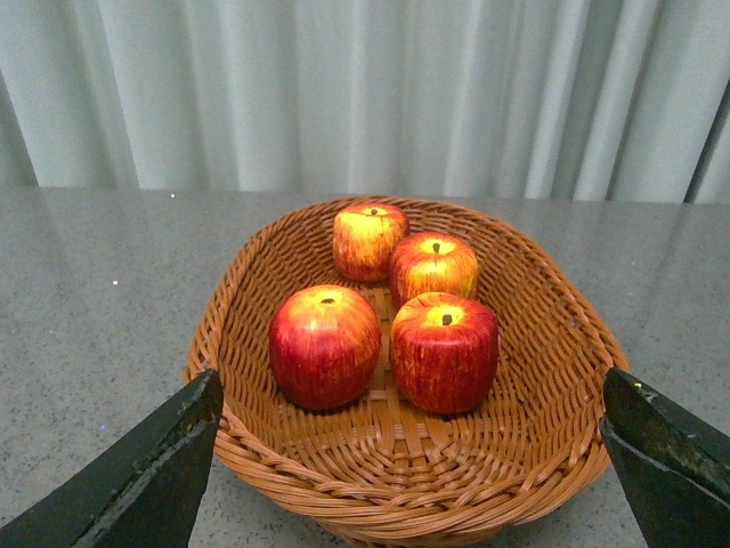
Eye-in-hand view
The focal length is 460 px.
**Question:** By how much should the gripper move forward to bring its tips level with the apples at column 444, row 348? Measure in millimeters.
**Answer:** around 119 mm

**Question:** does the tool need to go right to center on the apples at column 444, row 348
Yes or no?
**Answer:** yes

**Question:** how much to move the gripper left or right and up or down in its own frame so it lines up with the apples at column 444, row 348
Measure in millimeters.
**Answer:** right 35 mm, then down 87 mm

